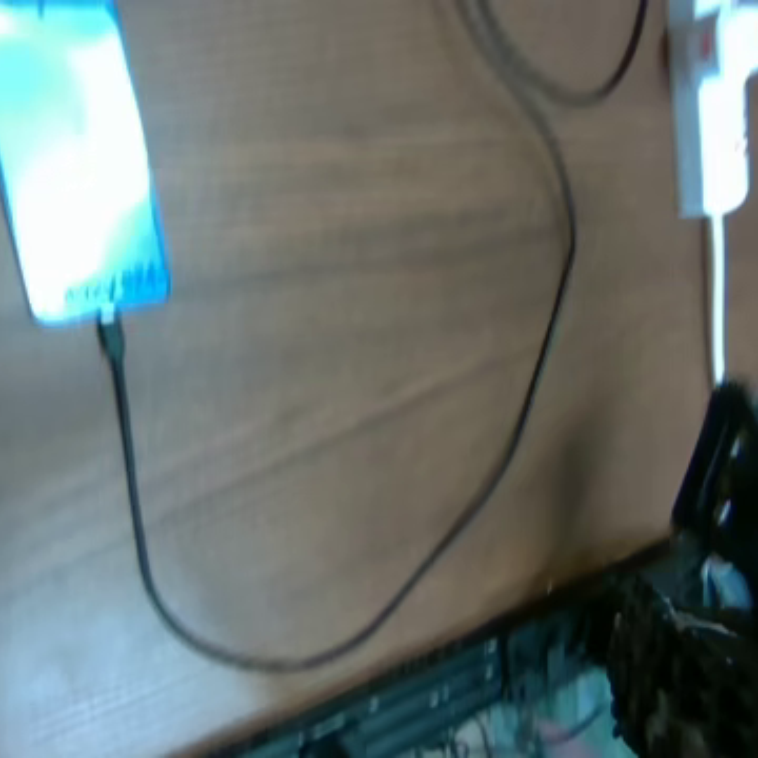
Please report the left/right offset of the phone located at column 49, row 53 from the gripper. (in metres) left: 0.128
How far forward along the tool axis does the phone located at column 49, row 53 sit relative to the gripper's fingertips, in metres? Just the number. 0.311
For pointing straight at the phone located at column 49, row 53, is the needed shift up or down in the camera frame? up
